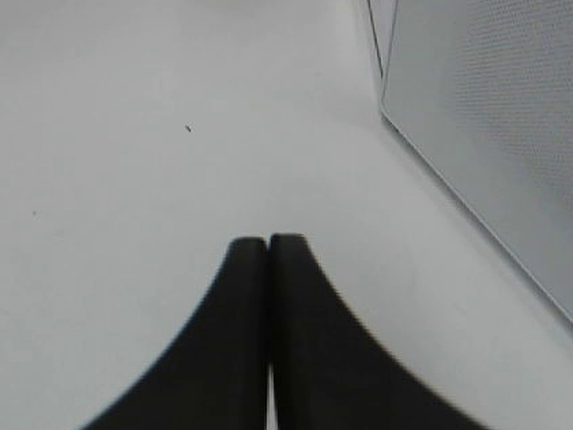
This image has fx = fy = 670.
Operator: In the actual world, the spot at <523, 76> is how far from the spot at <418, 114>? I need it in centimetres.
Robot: roughly 9 centimetres
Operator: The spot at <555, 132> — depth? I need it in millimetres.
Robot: Roughly 281 millimetres.
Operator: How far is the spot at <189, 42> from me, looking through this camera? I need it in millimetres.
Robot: Somewhere near 472 millimetres.
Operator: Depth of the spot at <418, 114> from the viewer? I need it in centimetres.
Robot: Its depth is about 37 centimetres.
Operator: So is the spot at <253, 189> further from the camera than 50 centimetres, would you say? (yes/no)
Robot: No.
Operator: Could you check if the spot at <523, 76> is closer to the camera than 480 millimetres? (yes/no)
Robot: Yes.
